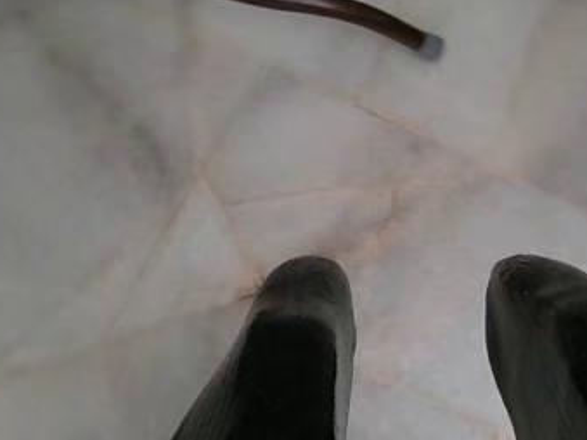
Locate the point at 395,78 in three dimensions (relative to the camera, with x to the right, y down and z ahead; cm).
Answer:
(11.0, -15.0, 74.4)

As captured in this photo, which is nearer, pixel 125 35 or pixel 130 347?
pixel 130 347

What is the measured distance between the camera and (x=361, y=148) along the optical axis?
72.8 centimetres

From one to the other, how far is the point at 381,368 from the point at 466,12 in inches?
15.56

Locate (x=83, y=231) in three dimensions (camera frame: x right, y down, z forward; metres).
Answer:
(-0.221, 0.013, 0.755)

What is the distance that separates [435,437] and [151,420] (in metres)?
0.276

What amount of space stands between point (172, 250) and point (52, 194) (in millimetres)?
154

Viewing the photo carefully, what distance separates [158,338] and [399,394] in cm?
24.6

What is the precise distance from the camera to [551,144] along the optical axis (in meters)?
0.700

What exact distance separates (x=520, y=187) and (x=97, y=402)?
1.556 feet

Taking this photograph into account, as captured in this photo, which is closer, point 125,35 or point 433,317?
point 433,317

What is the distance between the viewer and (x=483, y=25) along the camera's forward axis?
0.752 m

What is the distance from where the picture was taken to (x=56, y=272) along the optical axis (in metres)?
0.745

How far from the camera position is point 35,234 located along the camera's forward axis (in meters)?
0.763

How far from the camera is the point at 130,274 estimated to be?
2.401 ft

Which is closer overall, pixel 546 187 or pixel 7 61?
pixel 546 187

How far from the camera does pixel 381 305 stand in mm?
684

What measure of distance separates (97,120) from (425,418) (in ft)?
1.562

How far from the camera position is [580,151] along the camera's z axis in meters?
0.694

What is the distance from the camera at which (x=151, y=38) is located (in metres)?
0.813

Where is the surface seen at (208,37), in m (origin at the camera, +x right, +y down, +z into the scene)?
(-0.094, -0.204, 0.796)
